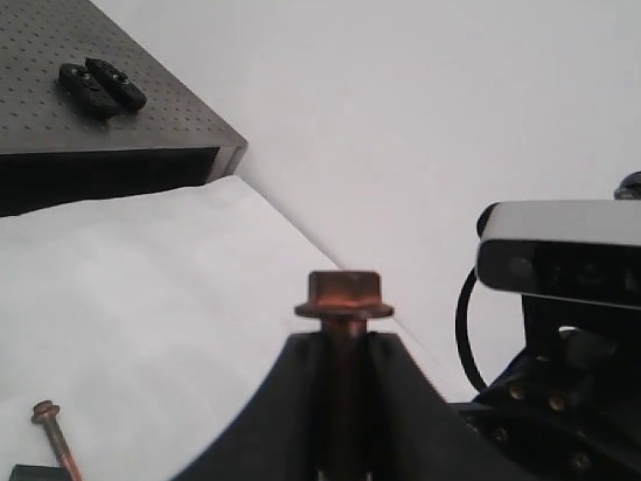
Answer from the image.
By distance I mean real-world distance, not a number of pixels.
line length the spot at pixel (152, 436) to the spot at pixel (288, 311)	26.4 centimeters
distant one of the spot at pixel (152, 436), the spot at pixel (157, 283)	The spot at pixel (157, 283)
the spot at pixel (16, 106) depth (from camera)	65.7 centimeters
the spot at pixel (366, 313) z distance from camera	11.0 centimeters
